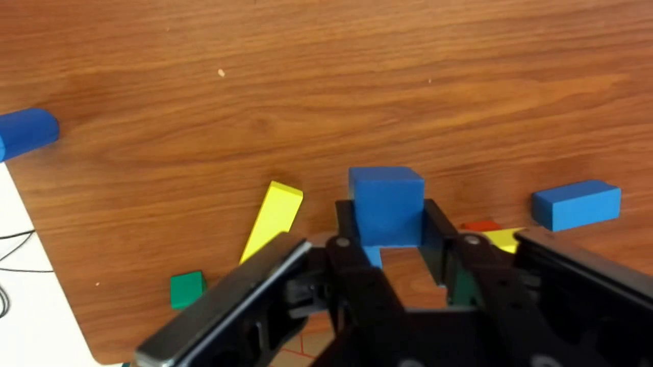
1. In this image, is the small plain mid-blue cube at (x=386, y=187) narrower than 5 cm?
Yes.
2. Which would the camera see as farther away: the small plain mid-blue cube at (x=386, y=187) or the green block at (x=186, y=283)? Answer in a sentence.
That's the green block.
